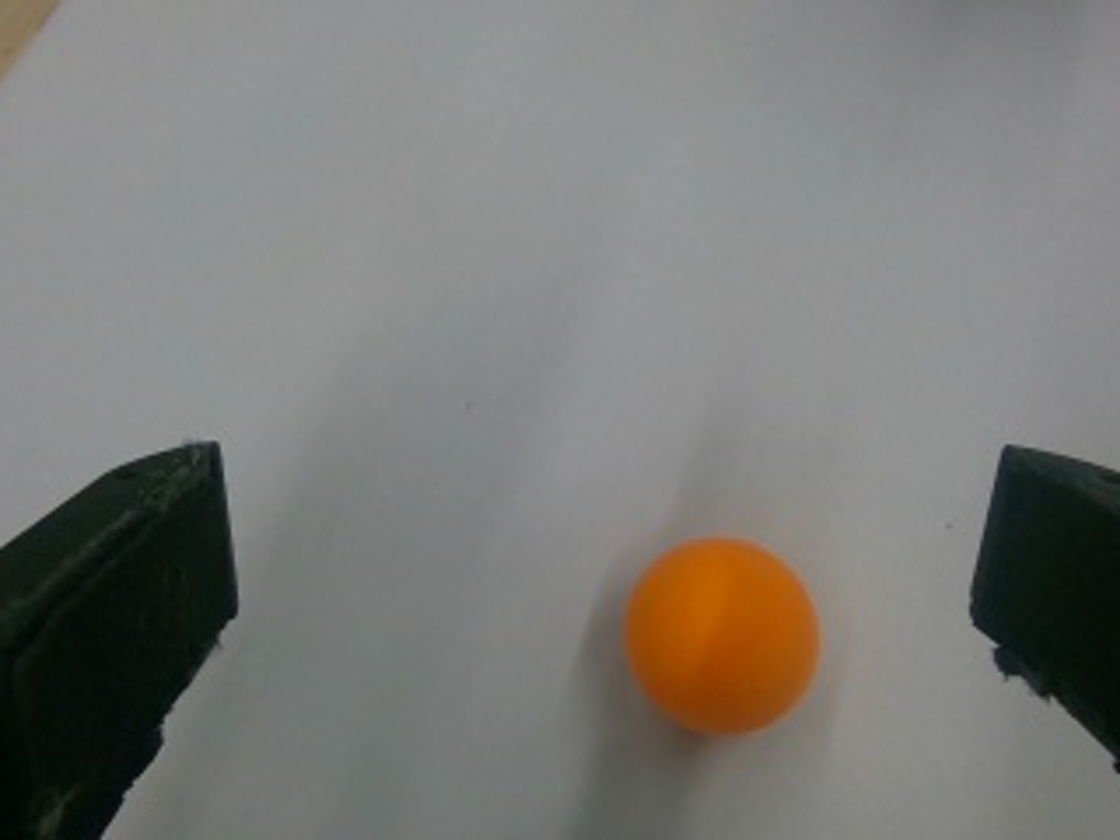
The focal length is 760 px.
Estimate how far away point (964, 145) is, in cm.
22.5
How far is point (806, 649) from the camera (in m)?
0.153
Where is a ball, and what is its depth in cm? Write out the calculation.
Position in the image: (719, 635)
Edges: (624, 637), (817, 637)
Size in pixels = 817 - 624 = 193 px
True size ≈ 3.9 cm
Distance from the camera = focal length · true size / size in pixels = 760 · 3.9 / 193 = 15.4 cm
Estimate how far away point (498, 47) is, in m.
0.272
